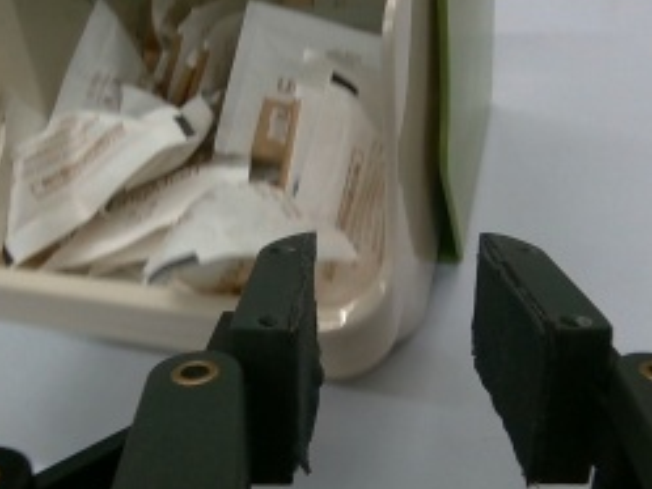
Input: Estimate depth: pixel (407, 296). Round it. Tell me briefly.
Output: Pixel (407, 296) is at a depth of 16 centimetres.
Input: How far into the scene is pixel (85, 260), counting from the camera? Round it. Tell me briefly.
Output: Pixel (85, 260) appears at a camera distance of 17 centimetres.
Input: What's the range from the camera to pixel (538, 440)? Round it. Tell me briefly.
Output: Looking through the camera, pixel (538, 440) is about 8 centimetres away.
